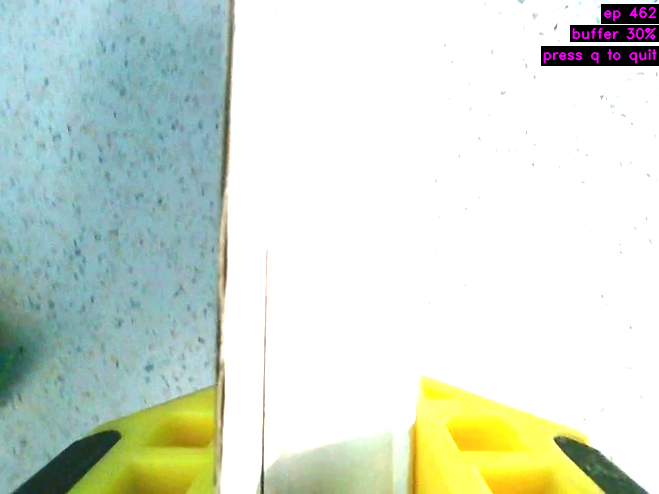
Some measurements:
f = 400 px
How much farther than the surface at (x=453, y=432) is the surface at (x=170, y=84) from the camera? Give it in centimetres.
12.8
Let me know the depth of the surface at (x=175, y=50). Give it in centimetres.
19.8
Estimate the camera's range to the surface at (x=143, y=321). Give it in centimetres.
19.6
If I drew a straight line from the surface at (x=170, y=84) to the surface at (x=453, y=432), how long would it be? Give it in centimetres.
19.8
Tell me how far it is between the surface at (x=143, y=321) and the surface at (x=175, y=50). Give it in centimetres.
13.5
